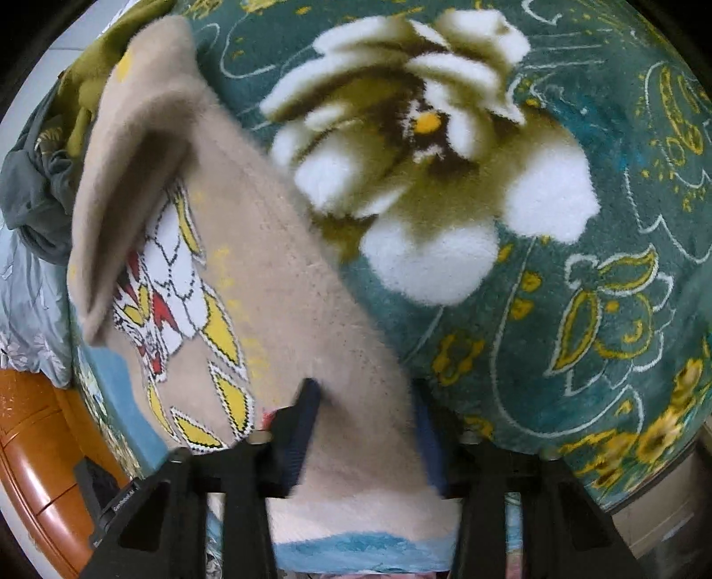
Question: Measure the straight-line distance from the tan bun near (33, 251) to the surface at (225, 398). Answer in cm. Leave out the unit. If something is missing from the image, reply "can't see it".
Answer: can't see it

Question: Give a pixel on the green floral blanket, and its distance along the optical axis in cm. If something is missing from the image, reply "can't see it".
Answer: (556, 223), 6.5 centimeters

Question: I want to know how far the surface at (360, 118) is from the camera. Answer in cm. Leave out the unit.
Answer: 8.0

